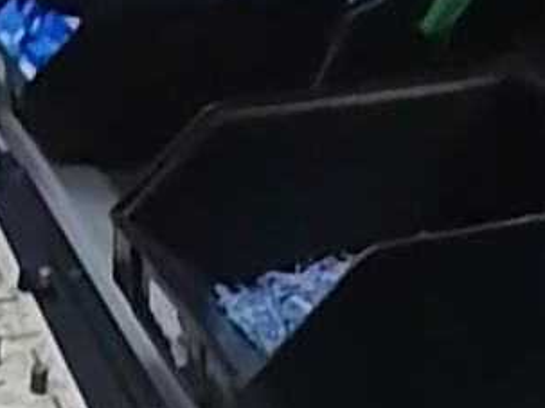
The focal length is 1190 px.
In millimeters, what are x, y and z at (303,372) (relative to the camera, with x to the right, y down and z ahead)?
(11, 64, 458)

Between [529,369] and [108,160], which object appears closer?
[529,369]

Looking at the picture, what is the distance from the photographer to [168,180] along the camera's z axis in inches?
22.71

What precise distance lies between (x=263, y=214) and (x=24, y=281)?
13.6cm

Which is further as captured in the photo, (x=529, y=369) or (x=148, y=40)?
(x=148, y=40)

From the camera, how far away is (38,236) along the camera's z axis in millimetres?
791

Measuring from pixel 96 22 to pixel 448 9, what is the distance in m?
0.21

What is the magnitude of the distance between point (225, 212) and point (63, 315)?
0.12 metres

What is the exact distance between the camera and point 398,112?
611 mm

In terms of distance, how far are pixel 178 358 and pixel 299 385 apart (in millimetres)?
66

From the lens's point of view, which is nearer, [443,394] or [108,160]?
[443,394]

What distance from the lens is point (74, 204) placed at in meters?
0.78

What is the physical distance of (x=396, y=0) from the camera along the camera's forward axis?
2.666 ft

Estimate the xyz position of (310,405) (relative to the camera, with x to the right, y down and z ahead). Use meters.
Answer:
(0.014, 0.078, 0.469)

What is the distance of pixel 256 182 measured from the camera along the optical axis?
1.940 feet

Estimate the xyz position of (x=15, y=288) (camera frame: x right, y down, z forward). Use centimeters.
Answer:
(-13.8, 4.6, 62.8)

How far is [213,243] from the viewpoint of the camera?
1.957 ft

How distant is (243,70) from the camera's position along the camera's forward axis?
32.34 inches

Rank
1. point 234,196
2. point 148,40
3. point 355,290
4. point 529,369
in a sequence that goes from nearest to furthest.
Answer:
point 355,290 → point 529,369 → point 234,196 → point 148,40

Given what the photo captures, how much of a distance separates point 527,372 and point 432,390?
0.04 meters

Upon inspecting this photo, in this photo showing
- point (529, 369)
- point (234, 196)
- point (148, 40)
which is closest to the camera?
point (529, 369)

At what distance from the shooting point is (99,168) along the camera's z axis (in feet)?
2.53

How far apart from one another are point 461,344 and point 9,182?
38.3 centimetres
